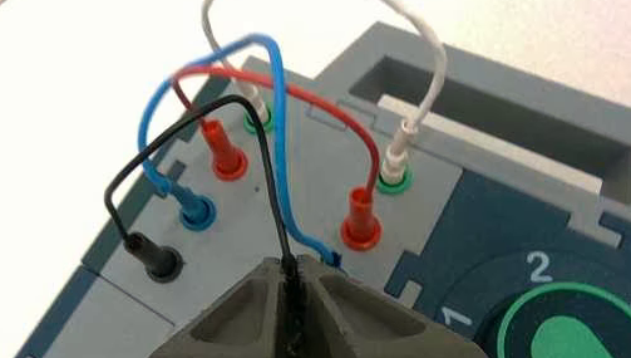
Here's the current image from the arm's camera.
distance from camera to the surface at [232, 269] in mm? Digits only.
192

What's the depth to the surface at [484, 187] in mm? Digits only.
198

Could you estimate how far the surface at [602, 176] is from the camera in mm? Digits only.
216

Need the closer of the surface at [590, 69] and the surface at [414, 347] to the camera.
surface at [414, 347]

Next, the distance between the surface at [414, 347] and the surface at [232, 269]. In mm, please. Digits only.
116

need distance the surface at [508, 241] to the surface at [602, 176]
In mm, please. Digits only.
55

Is the surface at [508, 241] further back in the scene than the surface at [251, 292]? Answer yes or no.
Yes

